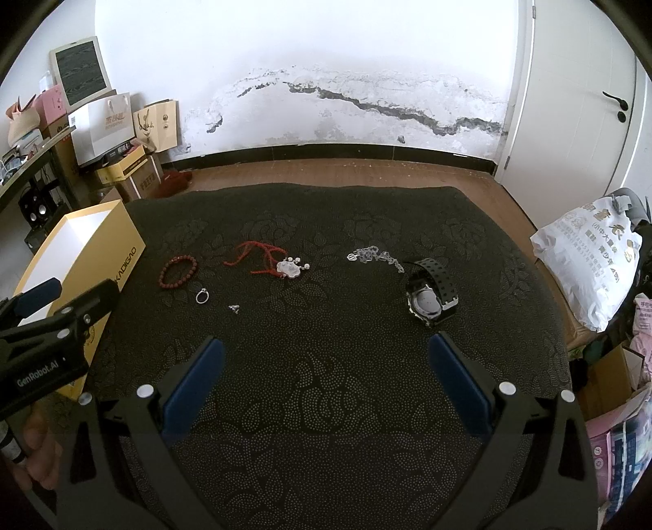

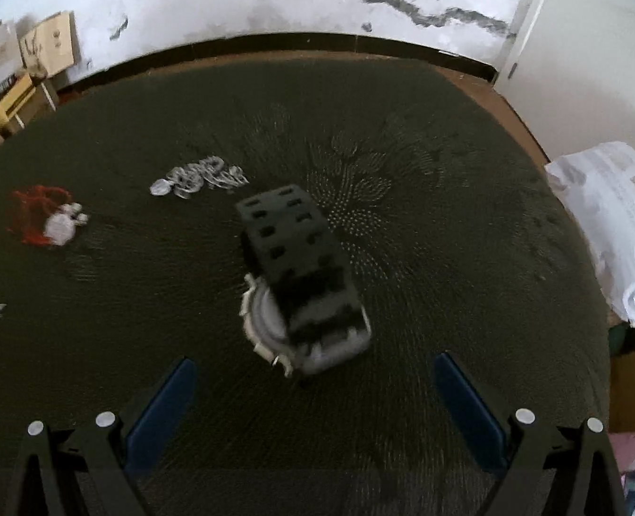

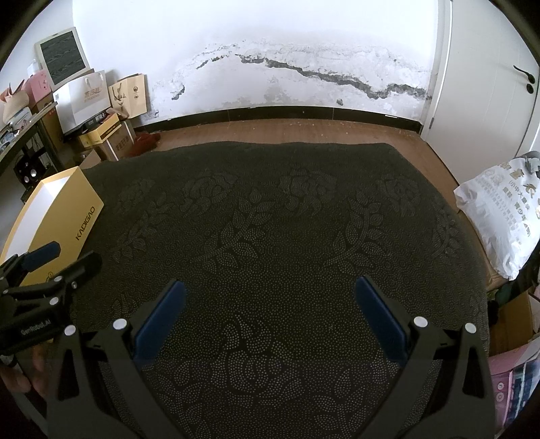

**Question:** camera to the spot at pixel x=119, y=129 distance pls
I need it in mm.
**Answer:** 1111mm

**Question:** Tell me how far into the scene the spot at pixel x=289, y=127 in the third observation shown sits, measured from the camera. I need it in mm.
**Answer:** 1351mm

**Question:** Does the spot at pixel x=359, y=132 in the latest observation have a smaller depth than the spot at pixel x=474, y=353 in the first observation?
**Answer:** no

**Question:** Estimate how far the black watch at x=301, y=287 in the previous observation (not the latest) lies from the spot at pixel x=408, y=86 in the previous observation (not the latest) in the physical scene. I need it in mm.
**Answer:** 261mm

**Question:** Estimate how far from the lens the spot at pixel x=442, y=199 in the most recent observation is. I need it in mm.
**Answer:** 294mm

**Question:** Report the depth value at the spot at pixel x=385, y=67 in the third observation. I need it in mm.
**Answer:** 1013mm

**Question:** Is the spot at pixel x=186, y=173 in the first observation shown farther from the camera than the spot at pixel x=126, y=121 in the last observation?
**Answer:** yes

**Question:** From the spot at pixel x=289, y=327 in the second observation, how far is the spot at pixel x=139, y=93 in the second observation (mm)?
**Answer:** 304mm

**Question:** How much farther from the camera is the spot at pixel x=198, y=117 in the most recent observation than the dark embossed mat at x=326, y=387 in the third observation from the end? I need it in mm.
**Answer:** 1214mm

